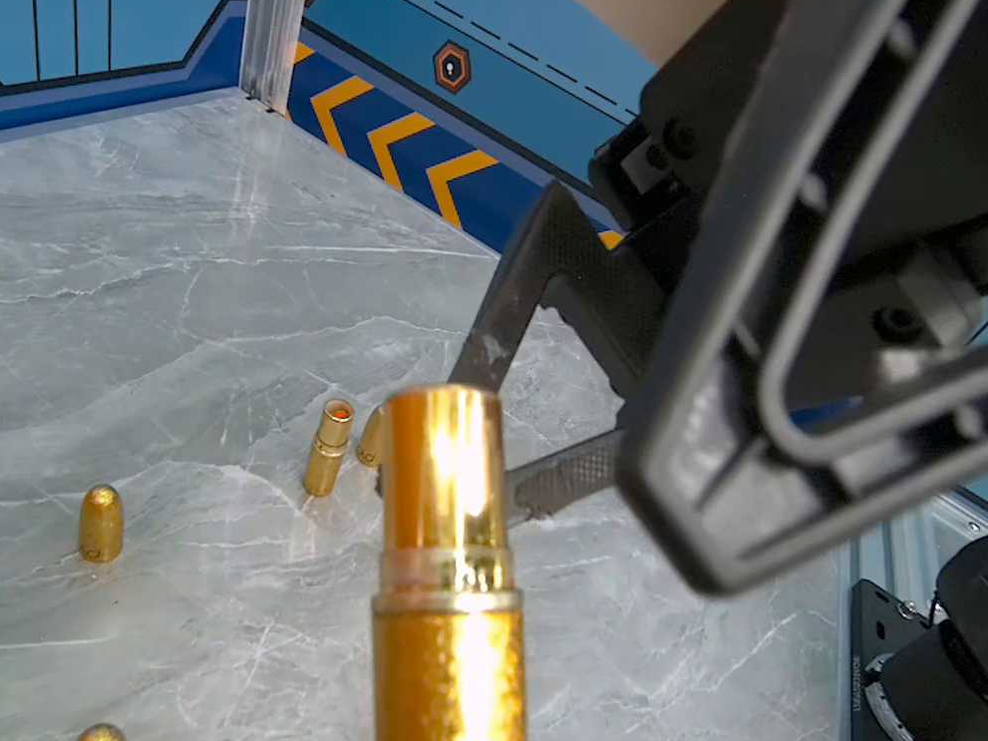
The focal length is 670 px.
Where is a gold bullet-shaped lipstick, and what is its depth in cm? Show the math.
Position in the image: (448, 608)
Edges: (374, 672), (522, 666)
Apparent size = √((522 - 374)² + (672 - 666)²) = 148 px
Real size ≈ 1.7 cm
Depth = focal length × real size / apparent size = 670 × 1.7 / 148 = 7.7 cm
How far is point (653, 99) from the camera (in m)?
0.134
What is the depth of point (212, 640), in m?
0.312
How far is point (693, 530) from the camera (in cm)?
6.1
